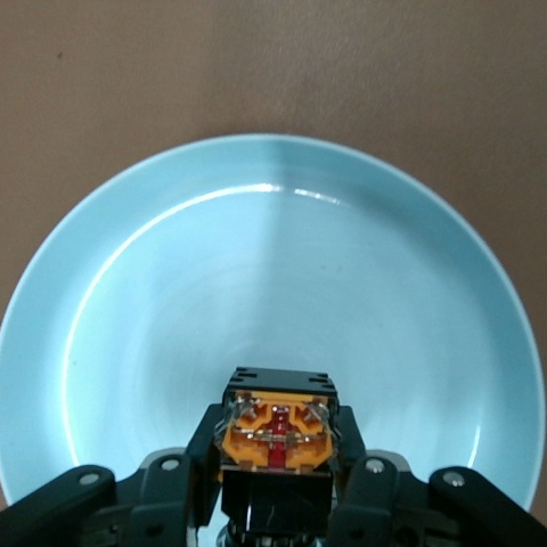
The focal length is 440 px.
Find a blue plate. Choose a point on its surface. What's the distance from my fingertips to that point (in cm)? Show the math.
Where the fingertips would meet: at (280, 445), depth ≈ 16.4 cm
Blue plate: at (275, 251), depth ≈ 15.8 cm
Forward = object depth - fingertip depth = 15.8 - 16.4 = -0.6 cm
Right of the fingertips ≈ -0.1 cm
Down from the fingertips ≈ -7.2 cm
Total distance = √(forward² + right² + down²) = √((-0.6)² + (-0.1)² + (-7.2)²) = 7.2 cm
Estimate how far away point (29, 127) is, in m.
0.168
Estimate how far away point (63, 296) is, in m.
0.157
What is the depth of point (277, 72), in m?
0.164
